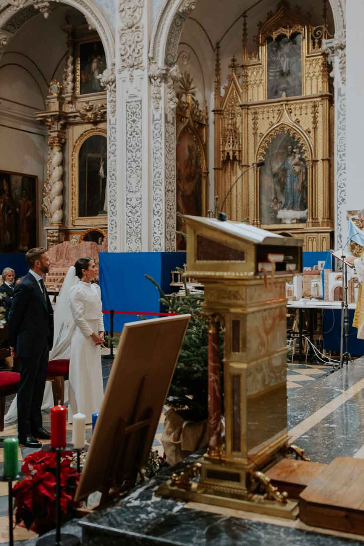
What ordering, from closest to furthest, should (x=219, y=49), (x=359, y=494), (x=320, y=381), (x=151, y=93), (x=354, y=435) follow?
(x=359, y=494)
(x=354, y=435)
(x=320, y=381)
(x=151, y=93)
(x=219, y=49)

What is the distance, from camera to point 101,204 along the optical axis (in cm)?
1600

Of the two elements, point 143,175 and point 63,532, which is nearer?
point 63,532

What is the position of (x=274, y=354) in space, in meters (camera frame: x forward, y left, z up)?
(3.23, -0.46, -0.41)

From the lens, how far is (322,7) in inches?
556

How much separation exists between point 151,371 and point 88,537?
31.2 inches

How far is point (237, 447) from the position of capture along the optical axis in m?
2.91

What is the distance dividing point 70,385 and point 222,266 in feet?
12.7

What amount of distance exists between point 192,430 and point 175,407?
22 centimetres

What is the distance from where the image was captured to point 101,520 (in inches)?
111

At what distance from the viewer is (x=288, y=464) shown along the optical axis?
325cm

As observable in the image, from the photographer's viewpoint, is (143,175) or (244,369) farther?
(143,175)

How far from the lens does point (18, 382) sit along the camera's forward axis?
5.92 m

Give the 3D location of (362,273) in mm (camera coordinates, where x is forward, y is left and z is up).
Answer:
(8175, -2286, -5)

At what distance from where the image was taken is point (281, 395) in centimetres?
333

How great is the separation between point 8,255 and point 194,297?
12114mm

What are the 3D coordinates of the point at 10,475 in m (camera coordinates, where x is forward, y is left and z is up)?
(2.91, 0.76, -0.90)

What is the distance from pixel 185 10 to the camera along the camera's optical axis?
40.1 feet

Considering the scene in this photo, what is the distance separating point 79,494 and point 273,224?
12.2 metres

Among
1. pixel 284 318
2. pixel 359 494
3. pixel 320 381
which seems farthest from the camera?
pixel 320 381

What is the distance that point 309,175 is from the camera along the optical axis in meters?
14.2

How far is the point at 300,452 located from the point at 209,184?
12.5 m

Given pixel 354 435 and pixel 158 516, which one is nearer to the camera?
pixel 158 516
